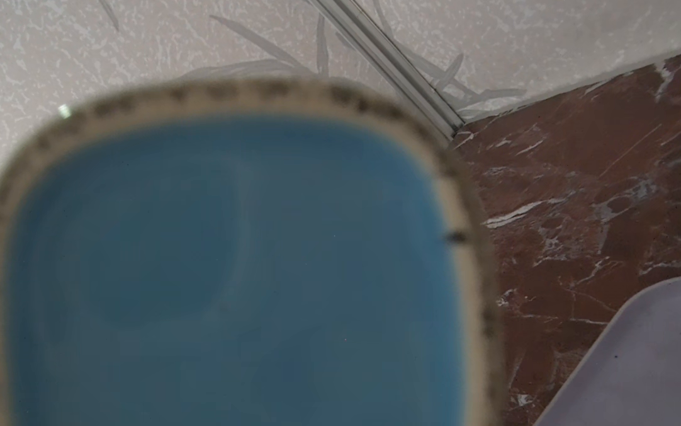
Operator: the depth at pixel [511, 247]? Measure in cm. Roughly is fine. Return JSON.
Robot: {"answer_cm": 51}
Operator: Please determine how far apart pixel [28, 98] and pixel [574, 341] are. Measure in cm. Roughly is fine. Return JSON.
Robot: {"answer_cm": 73}
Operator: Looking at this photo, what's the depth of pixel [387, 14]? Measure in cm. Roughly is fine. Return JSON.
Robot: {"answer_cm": 77}
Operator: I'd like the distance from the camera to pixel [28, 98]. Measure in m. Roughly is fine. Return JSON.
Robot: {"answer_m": 0.59}
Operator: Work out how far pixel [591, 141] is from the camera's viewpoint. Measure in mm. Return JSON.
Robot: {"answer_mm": 541}
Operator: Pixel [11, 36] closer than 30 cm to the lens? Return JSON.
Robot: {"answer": false}
